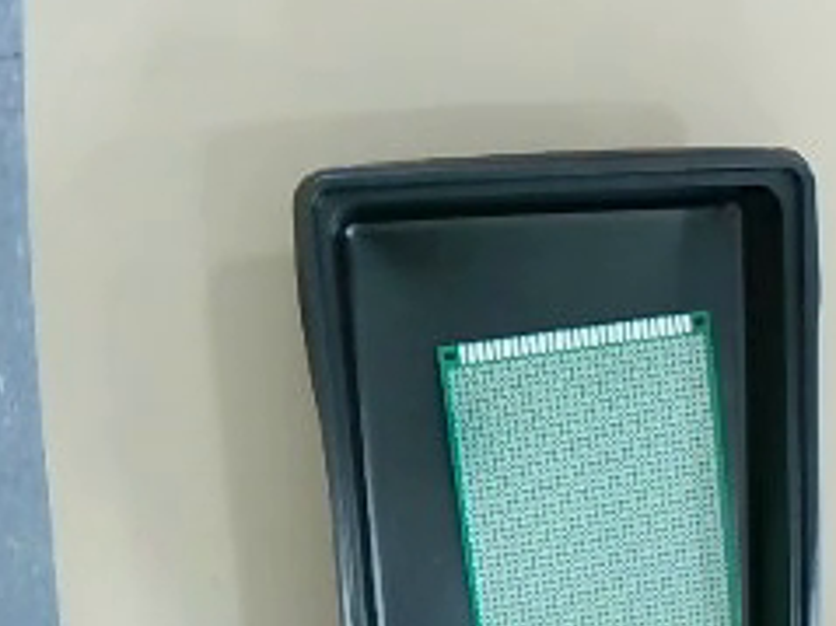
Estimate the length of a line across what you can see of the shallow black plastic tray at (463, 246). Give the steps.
True span: about 13.2 cm
Opposite edges: (334, 514), (812, 477)
Span in the image = sqrt((812 - 334)^2 + (514 - 477)^2) = 479 px
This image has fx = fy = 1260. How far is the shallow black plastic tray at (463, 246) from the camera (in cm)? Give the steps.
Distance = focal length * true span / span in the image = 1260 * 13.2 / 479 = 34.7 cm
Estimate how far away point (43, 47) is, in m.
0.325
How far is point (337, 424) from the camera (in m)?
0.319
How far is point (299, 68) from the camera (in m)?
0.334
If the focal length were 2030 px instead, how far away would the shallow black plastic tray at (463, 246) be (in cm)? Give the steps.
Distance = focal length * true span / span in the image = 2030 * 13.2 / 479 = 55.9 cm
